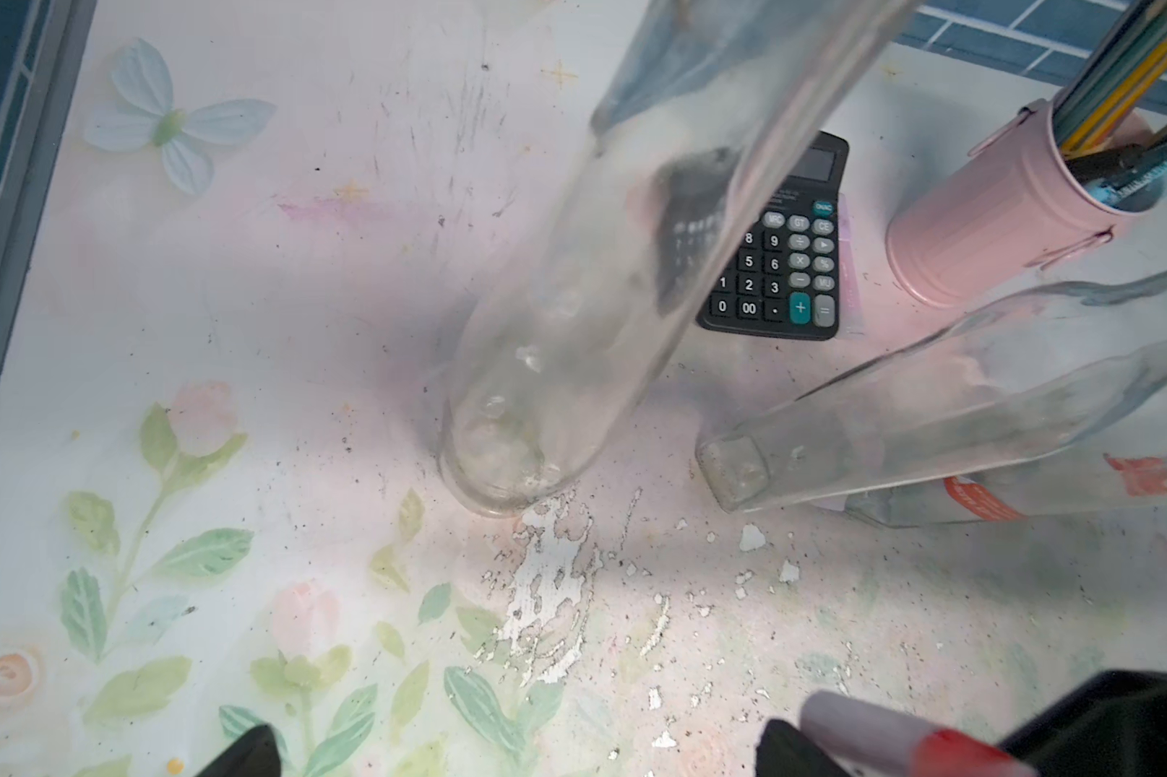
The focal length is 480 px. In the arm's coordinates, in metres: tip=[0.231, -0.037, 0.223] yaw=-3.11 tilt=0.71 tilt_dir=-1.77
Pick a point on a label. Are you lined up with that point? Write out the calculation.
Label: pixel (969, 493)
Going straight down, the gripper lands at: (450, 619)
Offset right in the picture ≈ 0.283 m
Offset up in the picture ≈ 0.067 m
Picture right, in the arm's axes = (cos(yaw), sin(yaw)) = (cos(-3.11), sin(-3.11)) = (-1.000, -0.032)
Picture up, in the arm's axes = (-sin(yaw), cos(yaw)) = (0.032, -1.000)
Move = offset right * picture right + offset up * picture up = 0.283 * (-1.000, -0.032) + 0.067 * (0.032, -1.000) = (-0.281, -0.076) m
New position = tip + move = (0.231, -0.037) + (-0.281, -0.076) = (-0.050, -0.113) m
Length of the move = sqrt((-0.281)^2 + (-0.076)^2) = 0.291 m
Lined up (within 0.02 m)? 0.291 >= 0.02, so no
